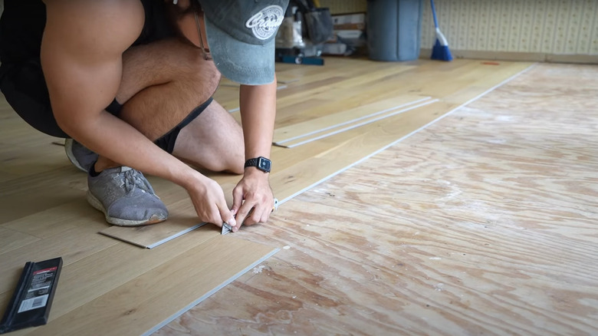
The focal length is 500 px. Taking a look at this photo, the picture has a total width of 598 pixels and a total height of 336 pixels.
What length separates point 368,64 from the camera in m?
4.56

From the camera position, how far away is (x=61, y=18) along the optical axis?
90 cm

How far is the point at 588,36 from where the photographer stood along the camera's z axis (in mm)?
4352

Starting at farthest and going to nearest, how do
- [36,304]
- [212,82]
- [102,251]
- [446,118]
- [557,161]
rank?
[446,118]
[557,161]
[212,82]
[102,251]
[36,304]

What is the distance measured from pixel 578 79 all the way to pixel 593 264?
114 inches

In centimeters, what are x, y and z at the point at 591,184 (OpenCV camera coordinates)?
(87, 5, 149)

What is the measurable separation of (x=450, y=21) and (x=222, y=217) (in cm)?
435

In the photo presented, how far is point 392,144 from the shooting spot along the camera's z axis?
193 cm

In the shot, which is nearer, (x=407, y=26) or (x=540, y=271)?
(x=540, y=271)

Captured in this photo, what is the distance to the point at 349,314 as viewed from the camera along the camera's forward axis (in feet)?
2.90

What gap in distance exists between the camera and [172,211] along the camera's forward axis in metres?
1.34

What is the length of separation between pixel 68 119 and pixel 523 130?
5.86ft

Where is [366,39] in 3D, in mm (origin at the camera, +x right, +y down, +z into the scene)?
(699, -1323, 5160)

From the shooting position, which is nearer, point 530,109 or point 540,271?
point 540,271

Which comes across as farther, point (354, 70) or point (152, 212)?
point (354, 70)

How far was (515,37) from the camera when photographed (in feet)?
15.3

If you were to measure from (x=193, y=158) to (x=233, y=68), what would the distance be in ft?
2.20

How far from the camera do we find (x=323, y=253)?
110cm

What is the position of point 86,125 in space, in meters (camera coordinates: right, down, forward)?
(-0.45, -0.09, 1.06)

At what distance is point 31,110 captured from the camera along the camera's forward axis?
130 centimetres

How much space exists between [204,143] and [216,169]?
10 cm

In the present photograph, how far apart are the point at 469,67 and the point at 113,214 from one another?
3663 mm

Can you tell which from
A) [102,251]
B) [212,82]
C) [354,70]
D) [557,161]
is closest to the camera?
[102,251]
